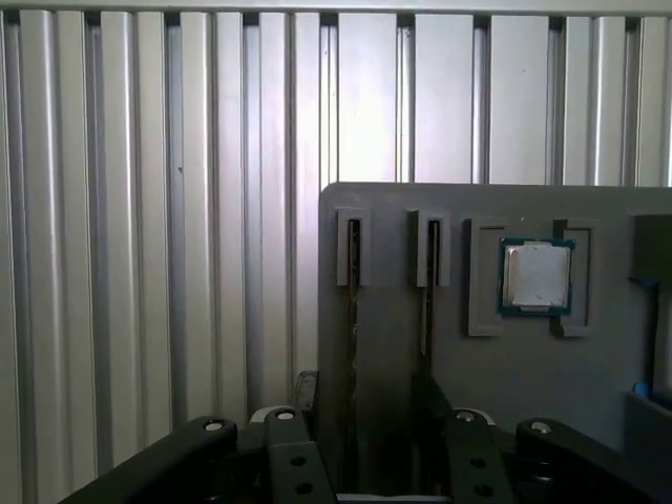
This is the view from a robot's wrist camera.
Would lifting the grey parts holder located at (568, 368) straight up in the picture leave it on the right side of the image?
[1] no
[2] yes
[2] yes
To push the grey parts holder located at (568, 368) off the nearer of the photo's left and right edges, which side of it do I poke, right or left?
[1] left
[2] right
[1] left
